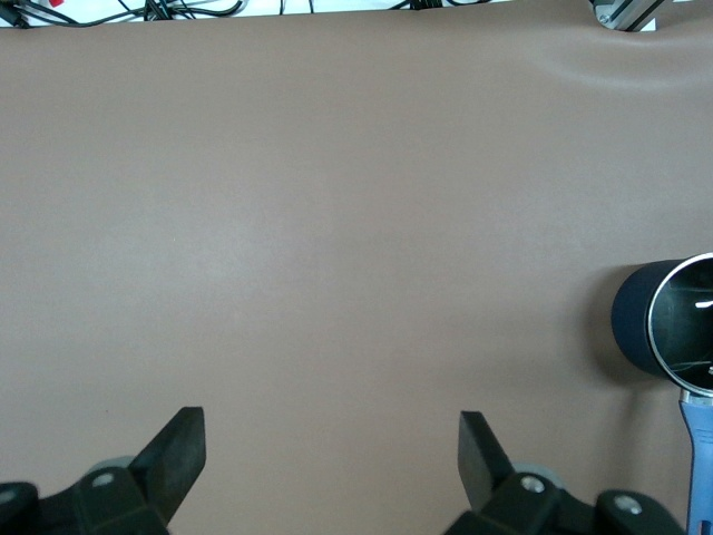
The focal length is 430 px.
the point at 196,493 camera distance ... 59.7 centimeters
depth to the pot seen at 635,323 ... 52.8 centimeters
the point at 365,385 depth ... 59.5 centimeters
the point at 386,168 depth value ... 60.0 centimeters
